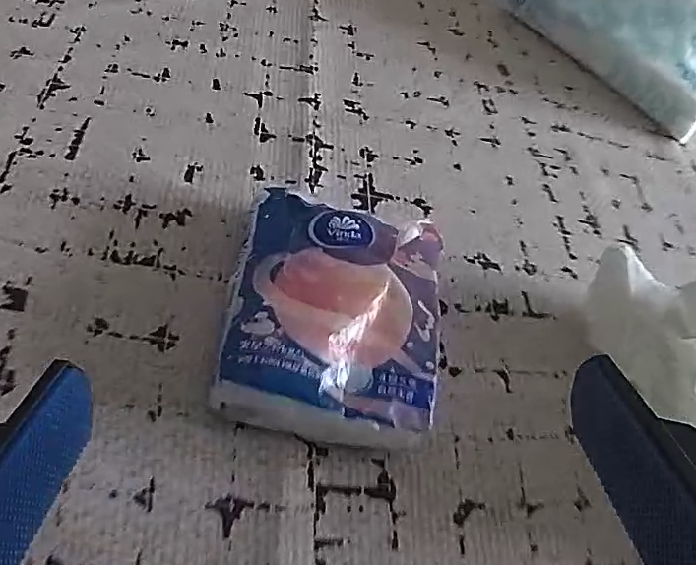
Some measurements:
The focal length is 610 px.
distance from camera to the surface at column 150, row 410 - 147mm.
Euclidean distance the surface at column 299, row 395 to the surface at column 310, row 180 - 94mm.
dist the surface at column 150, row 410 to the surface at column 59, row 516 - 37mm.
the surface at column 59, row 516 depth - 125mm.
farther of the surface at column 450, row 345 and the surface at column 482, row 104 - The surface at column 482, row 104.
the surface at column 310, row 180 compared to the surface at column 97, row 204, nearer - The surface at column 97, row 204.
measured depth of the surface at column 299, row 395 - 140mm.
